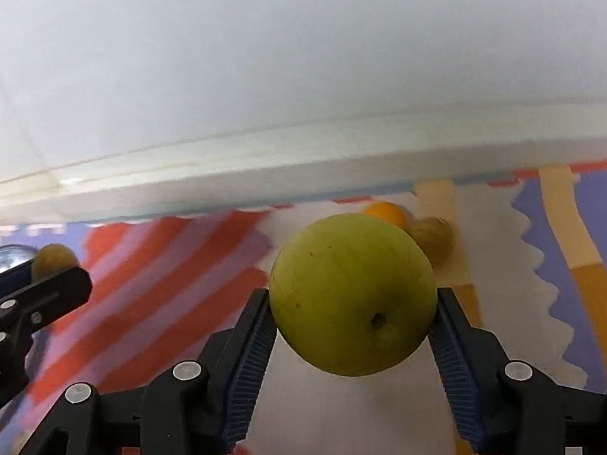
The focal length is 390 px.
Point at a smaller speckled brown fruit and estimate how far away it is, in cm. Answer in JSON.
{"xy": [55, 258], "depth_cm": 14.2}
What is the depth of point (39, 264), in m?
0.137
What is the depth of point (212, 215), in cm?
26.9
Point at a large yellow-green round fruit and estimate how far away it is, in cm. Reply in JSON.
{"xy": [351, 286], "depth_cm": 9.4}
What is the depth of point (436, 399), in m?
0.165
